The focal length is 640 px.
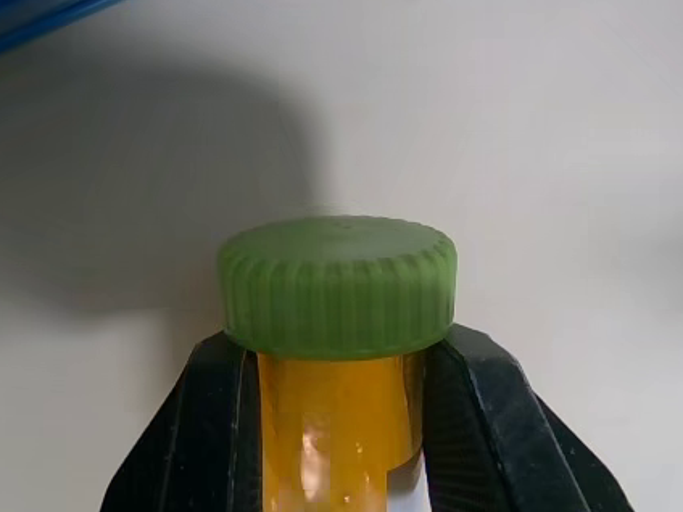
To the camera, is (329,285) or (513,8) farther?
(513,8)

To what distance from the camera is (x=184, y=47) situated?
0.095m

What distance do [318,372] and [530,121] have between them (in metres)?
0.068

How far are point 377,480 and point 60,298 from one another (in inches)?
2.19

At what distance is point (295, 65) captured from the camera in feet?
0.337

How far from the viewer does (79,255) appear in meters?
0.096

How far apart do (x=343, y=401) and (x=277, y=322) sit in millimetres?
15

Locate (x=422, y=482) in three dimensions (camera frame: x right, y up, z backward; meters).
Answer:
(0.013, -0.035, -0.099)

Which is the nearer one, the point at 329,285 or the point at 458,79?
the point at 329,285

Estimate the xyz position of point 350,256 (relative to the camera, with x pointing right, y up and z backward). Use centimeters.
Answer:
(0.1, 0.0, -7.6)

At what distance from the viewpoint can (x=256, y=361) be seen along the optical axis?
0.279 ft

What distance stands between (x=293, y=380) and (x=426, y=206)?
0.157ft

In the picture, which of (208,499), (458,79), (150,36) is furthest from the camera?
(458,79)

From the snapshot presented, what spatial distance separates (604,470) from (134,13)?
8.4cm

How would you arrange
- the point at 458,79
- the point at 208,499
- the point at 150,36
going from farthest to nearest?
the point at 458,79 > the point at 150,36 > the point at 208,499

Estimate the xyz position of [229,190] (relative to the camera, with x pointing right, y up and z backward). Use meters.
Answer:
(-0.018, 0.010, -0.103)

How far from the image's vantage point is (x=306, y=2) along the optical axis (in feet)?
0.332

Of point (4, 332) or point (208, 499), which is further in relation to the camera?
point (4, 332)

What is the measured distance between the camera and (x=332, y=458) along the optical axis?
0.282 feet

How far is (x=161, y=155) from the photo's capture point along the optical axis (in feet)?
0.319

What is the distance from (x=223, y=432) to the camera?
0.220 feet

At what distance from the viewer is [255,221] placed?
10.5 centimetres
